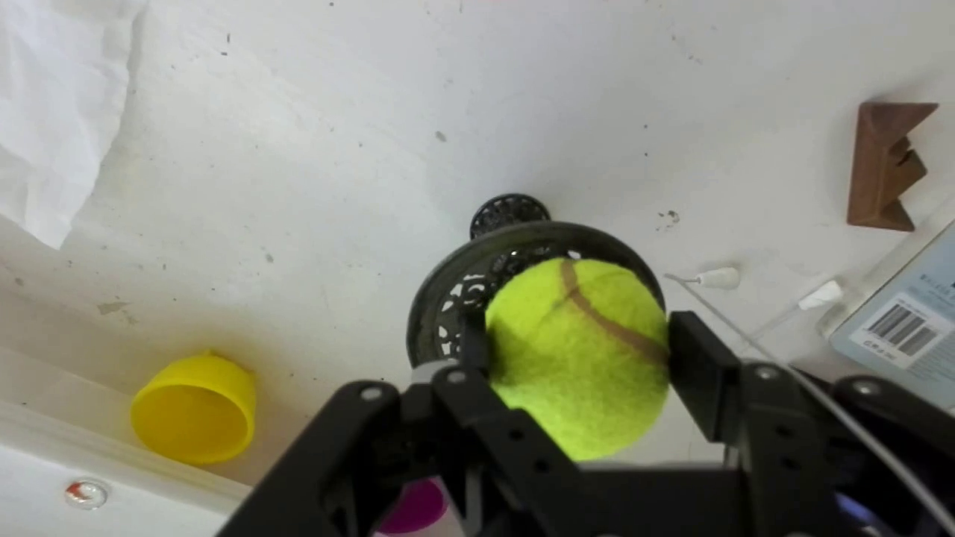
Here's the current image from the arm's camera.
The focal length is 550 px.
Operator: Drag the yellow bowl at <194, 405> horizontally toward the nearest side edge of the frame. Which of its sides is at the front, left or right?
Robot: left
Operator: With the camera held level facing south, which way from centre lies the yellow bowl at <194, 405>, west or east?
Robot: east
